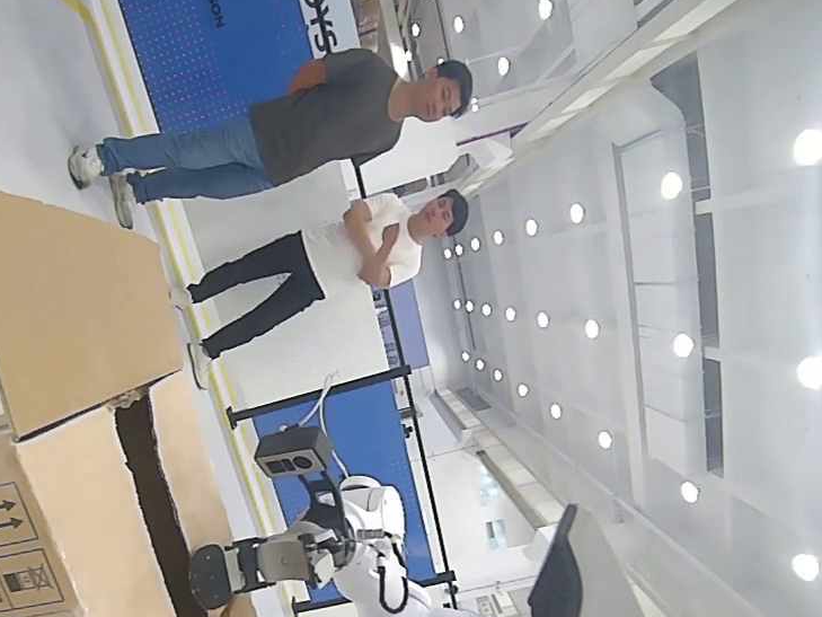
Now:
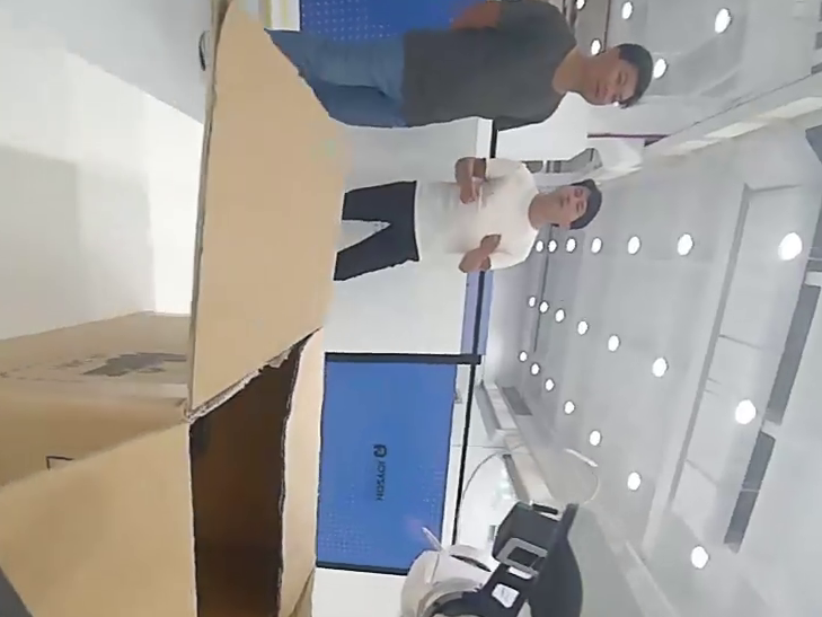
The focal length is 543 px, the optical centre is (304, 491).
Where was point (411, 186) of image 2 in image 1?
[296, 236]
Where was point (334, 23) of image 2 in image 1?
[188, 115]
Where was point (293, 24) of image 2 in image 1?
[152, 127]
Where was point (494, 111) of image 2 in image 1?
[347, 152]
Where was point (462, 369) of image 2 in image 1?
[397, 384]
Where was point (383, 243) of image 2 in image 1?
[290, 291]
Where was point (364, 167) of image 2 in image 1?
[248, 231]
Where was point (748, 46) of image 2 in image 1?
[575, 22]
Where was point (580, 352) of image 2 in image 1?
[515, 337]
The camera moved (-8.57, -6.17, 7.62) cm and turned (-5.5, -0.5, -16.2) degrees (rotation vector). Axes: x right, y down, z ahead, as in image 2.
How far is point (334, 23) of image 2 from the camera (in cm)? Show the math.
In image 1: (188, 115)
Lens distortion: too large to triangulate
Estimated depth ≈ 246.9 cm
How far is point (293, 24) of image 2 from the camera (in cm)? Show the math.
In image 1: (152, 127)
Lens distortion: too large to triangulate
Estimated depth ≈ 250.2 cm
